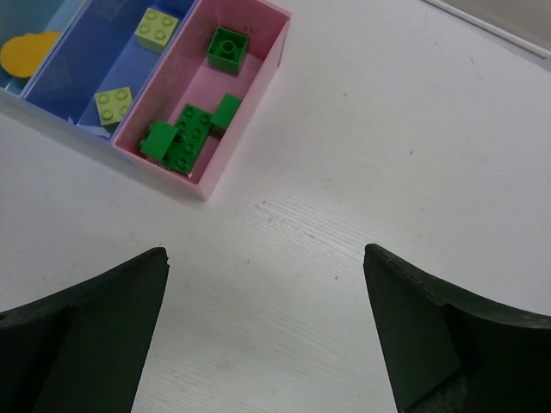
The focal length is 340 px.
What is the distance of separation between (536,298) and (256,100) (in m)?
0.352

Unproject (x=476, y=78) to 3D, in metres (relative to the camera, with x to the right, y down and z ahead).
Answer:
(0.224, -0.147, 0.379)

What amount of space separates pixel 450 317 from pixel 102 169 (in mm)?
325

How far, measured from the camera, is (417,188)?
353mm

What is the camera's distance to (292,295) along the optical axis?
0.325 m

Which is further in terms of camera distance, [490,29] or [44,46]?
[490,29]

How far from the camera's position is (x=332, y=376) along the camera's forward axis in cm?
31.9

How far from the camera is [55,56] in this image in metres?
0.259

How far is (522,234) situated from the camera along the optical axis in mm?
360

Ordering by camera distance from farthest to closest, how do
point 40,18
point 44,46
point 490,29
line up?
point 490,29 > point 40,18 > point 44,46

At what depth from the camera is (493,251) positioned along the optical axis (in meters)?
0.353

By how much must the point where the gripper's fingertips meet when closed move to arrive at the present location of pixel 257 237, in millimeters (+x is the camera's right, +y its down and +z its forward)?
(-13, 8, 179)

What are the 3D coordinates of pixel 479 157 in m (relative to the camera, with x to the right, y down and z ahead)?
(0.219, -0.055, 0.366)

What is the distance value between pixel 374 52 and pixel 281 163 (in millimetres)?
164

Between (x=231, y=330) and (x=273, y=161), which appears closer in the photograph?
(x=231, y=330)

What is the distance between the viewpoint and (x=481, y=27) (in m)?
0.394

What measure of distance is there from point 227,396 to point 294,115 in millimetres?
276

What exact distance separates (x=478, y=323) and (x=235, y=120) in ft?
0.768

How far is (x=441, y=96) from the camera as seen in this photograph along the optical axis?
0.371 metres

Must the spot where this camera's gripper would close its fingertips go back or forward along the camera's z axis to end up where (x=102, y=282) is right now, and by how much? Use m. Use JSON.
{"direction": "back", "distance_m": 0.049}

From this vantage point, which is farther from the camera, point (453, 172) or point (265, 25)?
point (453, 172)

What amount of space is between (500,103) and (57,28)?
1.552 feet

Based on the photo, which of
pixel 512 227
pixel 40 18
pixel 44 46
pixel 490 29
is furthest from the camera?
pixel 490 29

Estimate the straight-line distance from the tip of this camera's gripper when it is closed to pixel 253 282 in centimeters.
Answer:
18.1

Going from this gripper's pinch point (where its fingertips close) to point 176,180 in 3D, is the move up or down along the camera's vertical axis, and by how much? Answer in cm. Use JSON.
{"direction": "up", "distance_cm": 4.2}

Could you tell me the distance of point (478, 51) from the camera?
38.4 centimetres

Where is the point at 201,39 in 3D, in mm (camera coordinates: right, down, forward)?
(-70, -157, 313)
